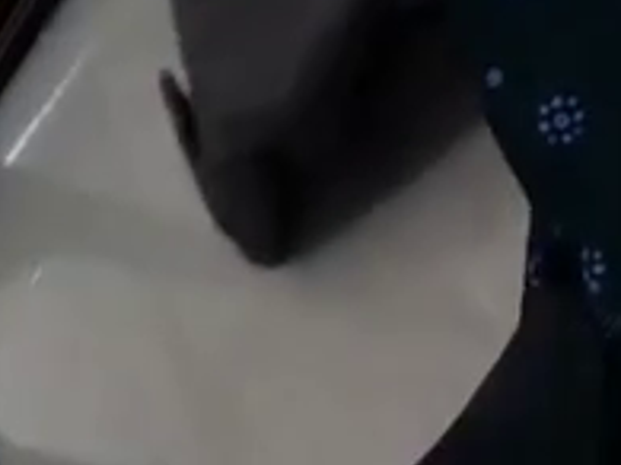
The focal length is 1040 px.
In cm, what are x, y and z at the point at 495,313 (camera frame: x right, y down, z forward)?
(5.4, 2.4, 29.8)

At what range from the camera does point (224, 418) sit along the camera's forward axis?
0.39 metres

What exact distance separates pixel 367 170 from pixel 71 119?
25.8 cm

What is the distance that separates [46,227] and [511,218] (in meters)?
0.31

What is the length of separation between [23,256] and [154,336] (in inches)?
5.87

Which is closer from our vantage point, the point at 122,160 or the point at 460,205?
the point at 460,205

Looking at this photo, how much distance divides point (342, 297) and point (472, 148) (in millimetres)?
71

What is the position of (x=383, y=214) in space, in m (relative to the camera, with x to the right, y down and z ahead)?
(0.025, -0.006, 0.346)

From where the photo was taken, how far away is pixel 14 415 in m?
0.52

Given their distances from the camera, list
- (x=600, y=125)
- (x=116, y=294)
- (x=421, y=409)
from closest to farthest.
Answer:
(x=600, y=125), (x=421, y=409), (x=116, y=294)

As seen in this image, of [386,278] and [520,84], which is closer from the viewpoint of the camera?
[520,84]

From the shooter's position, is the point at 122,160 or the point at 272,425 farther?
the point at 122,160

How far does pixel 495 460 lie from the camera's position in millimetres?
67

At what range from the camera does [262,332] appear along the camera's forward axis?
1.258ft

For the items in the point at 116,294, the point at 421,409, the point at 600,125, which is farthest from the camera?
the point at 116,294

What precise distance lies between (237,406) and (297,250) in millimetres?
60

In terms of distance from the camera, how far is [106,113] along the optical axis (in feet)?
1.75

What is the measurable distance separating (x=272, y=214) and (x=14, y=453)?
0.717ft

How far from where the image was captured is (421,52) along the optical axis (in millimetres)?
310

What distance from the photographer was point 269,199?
1.135 ft

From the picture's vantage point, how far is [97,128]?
0.54 meters

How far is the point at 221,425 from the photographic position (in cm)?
38.8

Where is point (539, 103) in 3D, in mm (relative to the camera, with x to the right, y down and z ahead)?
(27, -15, 118)
